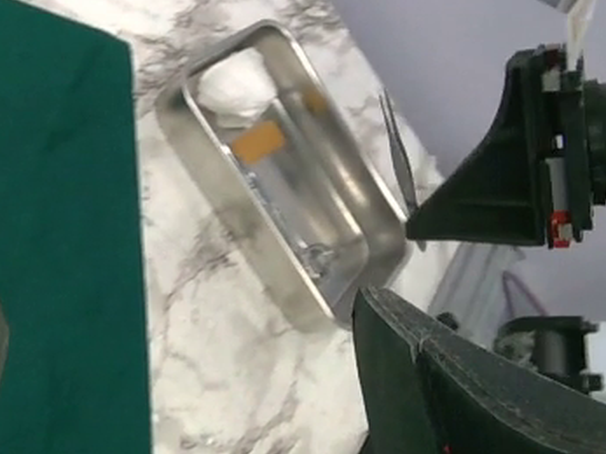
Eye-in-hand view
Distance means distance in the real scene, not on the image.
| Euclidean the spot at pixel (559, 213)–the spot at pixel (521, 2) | 424 millimetres. |
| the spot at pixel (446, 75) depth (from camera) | 790 millimetres. |
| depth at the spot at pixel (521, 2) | 721 millimetres. |
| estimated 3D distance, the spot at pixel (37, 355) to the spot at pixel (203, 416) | 125 millimetres. |
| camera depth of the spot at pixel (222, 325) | 485 millimetres. |
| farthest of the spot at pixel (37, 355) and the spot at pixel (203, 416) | The spot at pixel (203, 416). |
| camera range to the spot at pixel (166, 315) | 451 millimetres. |
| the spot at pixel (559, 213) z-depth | 369 millimetres. |
